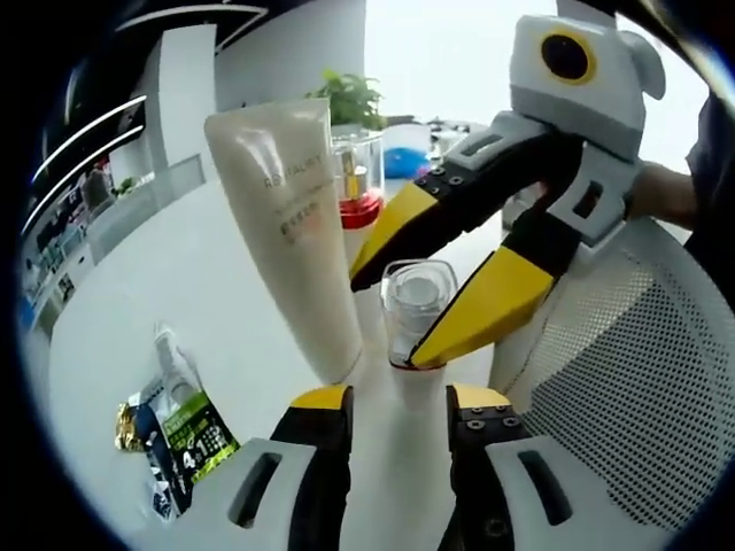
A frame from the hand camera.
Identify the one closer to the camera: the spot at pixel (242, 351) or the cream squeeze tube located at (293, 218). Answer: The cream squeeze tube located at (293, 218)
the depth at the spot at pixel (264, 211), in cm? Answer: 6.7 cm
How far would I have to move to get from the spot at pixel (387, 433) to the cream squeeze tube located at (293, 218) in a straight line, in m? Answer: 0.150 m
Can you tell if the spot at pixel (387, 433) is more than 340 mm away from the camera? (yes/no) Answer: No
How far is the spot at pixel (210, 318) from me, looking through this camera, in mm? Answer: 224 mm
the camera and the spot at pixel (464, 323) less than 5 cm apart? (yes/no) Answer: No
